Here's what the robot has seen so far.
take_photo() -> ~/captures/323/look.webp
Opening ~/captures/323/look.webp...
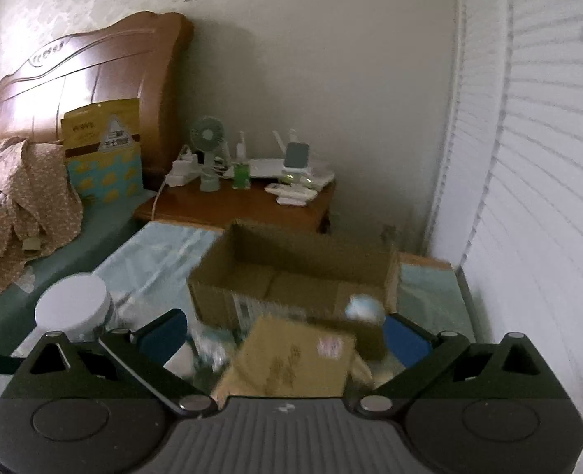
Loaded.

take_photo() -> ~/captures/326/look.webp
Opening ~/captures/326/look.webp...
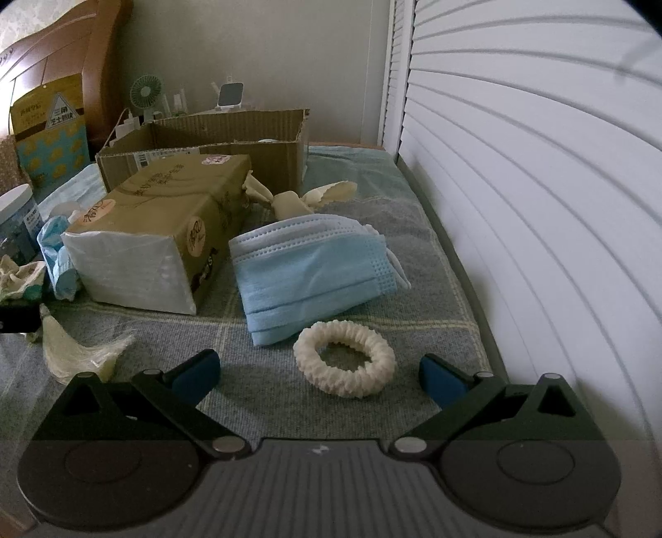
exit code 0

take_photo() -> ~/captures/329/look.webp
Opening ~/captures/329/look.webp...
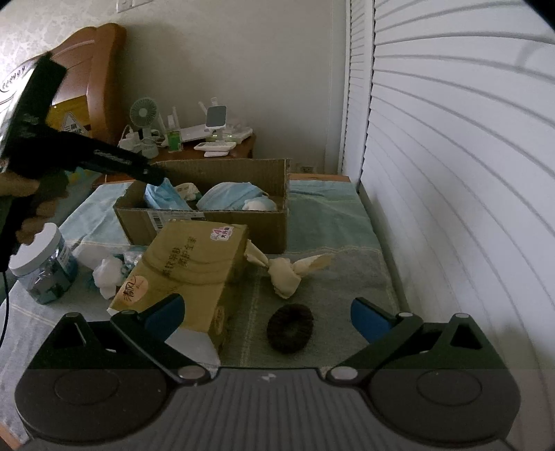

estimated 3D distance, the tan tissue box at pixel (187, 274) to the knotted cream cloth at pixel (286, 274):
9.4 centimeters
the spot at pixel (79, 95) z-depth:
67.0 centimeters
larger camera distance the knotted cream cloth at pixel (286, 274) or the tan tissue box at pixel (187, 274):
the knotted cream cloth
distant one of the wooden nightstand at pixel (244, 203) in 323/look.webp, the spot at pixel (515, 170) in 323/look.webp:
the wooden nightstand at pixel (244, 203) in 323/look.webp
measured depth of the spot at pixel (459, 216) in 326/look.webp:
24.7 centimeters
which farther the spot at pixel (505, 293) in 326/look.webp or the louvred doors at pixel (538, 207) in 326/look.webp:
the spot at pixel (505, 293) in 326/look.webp
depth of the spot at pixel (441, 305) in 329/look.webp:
18.7 centimeters
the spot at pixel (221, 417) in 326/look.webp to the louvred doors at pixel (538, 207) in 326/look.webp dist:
19.4 centimeters
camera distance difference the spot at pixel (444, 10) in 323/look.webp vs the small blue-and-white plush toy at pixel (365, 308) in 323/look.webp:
32.8 centimeters
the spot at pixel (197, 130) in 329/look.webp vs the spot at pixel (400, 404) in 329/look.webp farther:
the spot at pixel (197, 130) in 329/look.webp
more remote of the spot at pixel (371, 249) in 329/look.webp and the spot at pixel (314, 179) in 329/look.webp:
the spot at pixel (314, 179) in 329/look.webp
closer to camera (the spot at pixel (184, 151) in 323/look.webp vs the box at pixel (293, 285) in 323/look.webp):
the box at pixel (293, 285) in 323/look.webp
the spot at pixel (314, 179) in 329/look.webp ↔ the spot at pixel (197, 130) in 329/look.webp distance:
59.1 centimeters
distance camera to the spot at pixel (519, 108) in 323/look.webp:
29.2 centimeters
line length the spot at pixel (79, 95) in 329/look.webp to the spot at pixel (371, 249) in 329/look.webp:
110.1 centimeters
